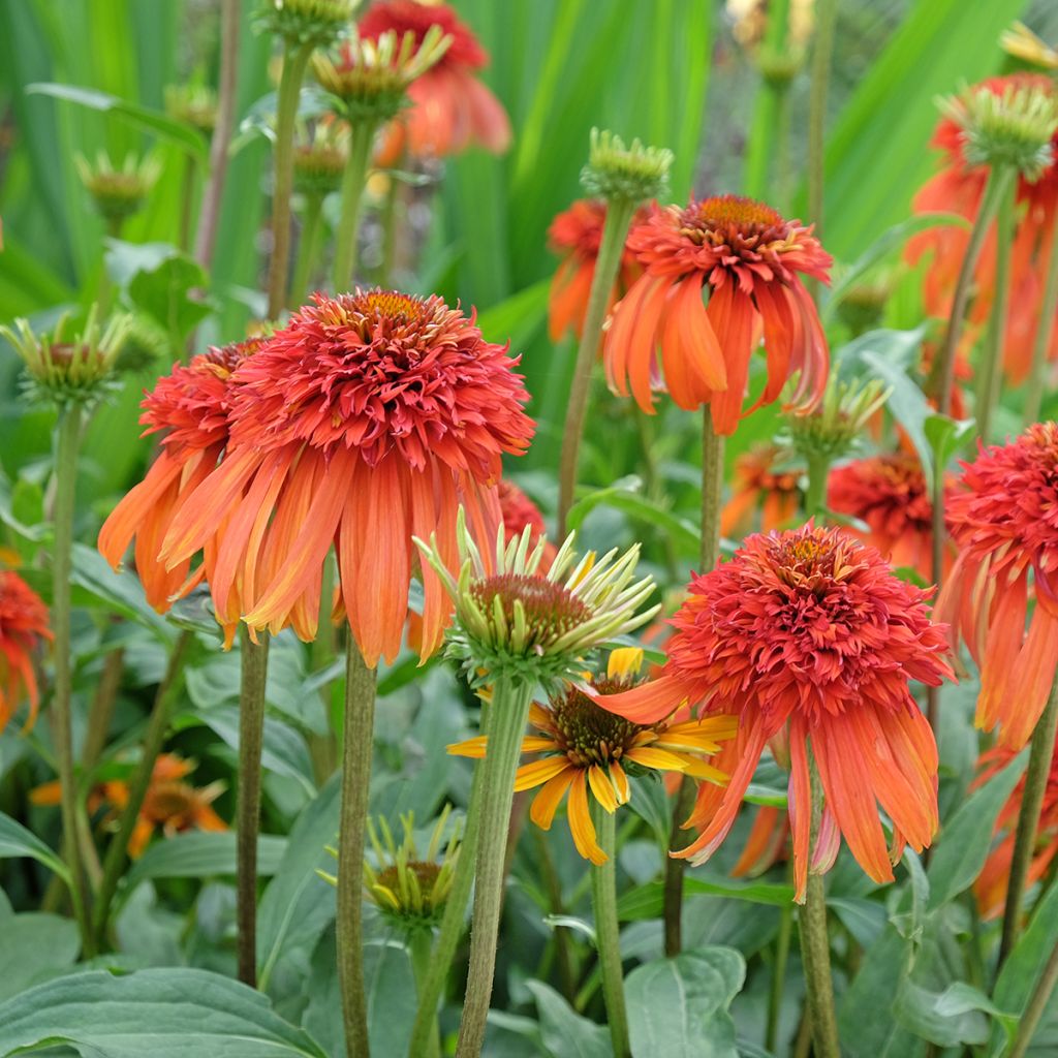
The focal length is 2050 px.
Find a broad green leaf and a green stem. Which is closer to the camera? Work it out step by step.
Broad green leaf: pixel (131, 117), depth ~ 77.8 cm
Green stem: pixel (64, 654), depth ~ 64.5 cm
Comparison: 64.5 < 77.8
Closer to the camera: green stem
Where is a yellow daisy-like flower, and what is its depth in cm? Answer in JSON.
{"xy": [603, 751], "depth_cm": 54.7}
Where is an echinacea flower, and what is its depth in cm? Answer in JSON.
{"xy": [353, 465], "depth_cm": 51.5}
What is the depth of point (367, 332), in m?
0.53
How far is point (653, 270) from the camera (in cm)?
61.3
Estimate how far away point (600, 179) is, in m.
0.67
